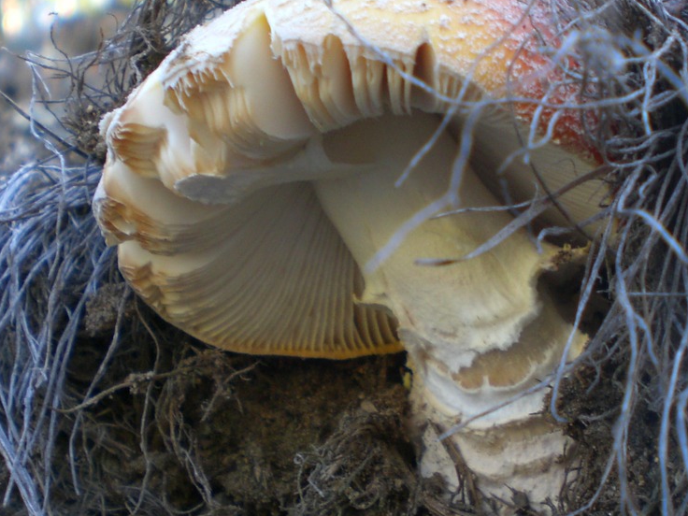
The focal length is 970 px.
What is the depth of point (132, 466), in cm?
20.6
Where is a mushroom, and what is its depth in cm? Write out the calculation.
Pixel: (371, 197)
Endpoints: (222, 15), (567, 460)
Size in pixels = sqrt((567 - 222)^2 + (460 - 15)^2) = 563 px
Physical size: about 10.2 cm
Depth = focal length * physical size / size in pixels = 970 * 10.2 / 563 = 17.6 cm
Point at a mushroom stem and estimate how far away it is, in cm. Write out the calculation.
Pixel: (457, 308)
Endpoints: (379, 121), (540, 508)
Size in pixels = sqrt((540 - 379)^2 + (508 - 121)^2) = 419 px
Physical size: about 8.0 cm
Depth = focal length * physical size / size in pixels = 970 * 8.0 / 419 = 18.5 cm
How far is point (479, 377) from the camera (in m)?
0.189
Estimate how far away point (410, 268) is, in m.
0.186
